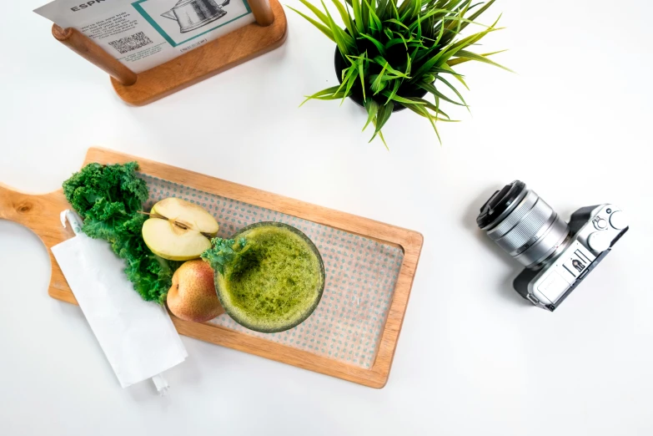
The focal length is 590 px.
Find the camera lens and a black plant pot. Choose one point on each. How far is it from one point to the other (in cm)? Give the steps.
Camera lens: at (524, 225), depth ≈ 53.0 cm
Black plant pot: at (359, 92), depth ≈ 49.4 cm
Gap in the image plane ≈ 18.8 cm
Depth gap = 53.0 - 49.4 = 3.6 cm
Distance = sqrt(gap in the image plane^2 + depth gap^2) = sqrt(18.8^2 + 3.6^2) = 19.1 cm
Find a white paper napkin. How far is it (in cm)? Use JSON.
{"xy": [118, 311], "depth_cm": 53.7}
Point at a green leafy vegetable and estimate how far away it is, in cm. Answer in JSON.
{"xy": [120, 222], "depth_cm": 51.9}
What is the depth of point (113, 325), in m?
0.539
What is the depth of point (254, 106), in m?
0.577
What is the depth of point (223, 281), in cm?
48.2
